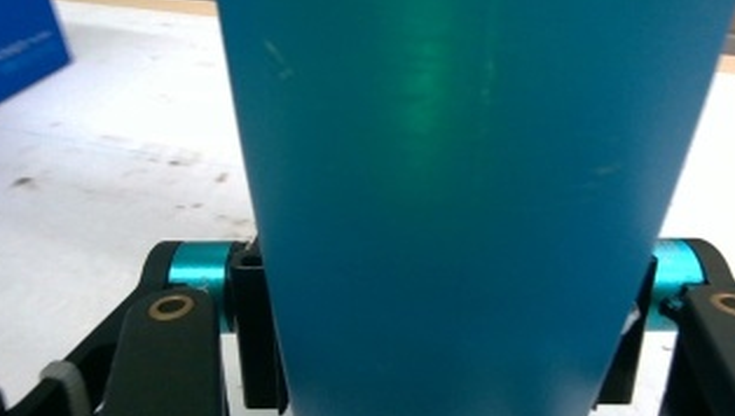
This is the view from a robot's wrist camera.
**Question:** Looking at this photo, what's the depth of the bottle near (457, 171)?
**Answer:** Roughly 49 mm.

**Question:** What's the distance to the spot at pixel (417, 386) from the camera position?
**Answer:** Around 67 mm.

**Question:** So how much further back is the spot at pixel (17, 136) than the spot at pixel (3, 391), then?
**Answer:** The spot at pixel (17, 136) is farther by 121 mm.

